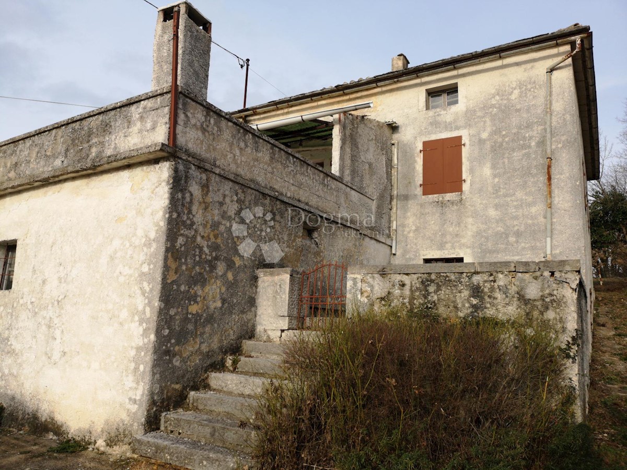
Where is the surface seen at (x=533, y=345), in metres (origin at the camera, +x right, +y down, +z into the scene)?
(2.30, 1.16, 4.76)

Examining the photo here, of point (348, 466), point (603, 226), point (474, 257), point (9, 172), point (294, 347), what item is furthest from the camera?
point (603, 226)

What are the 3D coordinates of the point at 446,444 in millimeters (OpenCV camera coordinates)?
(1106, 1740, 3791)

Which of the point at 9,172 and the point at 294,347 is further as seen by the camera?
the point at 9,172

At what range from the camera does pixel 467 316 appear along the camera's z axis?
5344 mm

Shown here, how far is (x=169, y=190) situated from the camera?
5230 millimetres

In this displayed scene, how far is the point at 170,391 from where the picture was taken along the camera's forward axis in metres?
5.10

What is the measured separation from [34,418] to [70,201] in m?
2.82

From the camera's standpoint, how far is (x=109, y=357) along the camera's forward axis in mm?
5215

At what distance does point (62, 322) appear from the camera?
5785 mm

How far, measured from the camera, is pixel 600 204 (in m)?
17.2

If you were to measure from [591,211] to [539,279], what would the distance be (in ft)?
47.5

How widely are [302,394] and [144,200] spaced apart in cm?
295

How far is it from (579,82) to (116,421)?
10756 millimetres

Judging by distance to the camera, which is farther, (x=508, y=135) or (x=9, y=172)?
(x=508, y=135)

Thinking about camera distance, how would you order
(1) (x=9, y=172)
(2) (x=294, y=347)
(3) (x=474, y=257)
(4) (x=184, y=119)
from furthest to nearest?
1. (3) (x=474, y=257)
2. (1) (x=9, y=172)
3. (4) (x=184, y=119)
4. (2) (x=294, y=347)

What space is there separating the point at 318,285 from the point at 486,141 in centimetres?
559

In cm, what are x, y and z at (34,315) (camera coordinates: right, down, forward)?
(-377, 109, 617)

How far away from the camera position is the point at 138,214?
539 centimetres

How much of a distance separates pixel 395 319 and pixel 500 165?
20.4 ft

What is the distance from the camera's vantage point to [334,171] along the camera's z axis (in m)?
9.41

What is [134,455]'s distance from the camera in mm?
4719

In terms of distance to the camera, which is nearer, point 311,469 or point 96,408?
point 311,469
